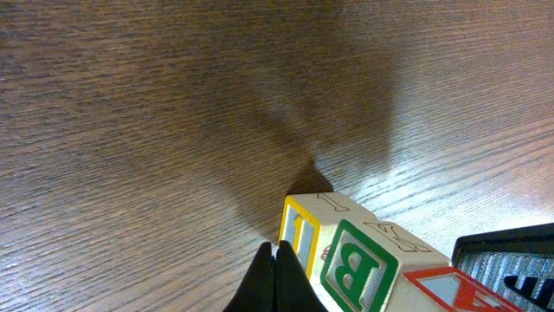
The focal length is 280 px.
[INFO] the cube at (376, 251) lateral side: right
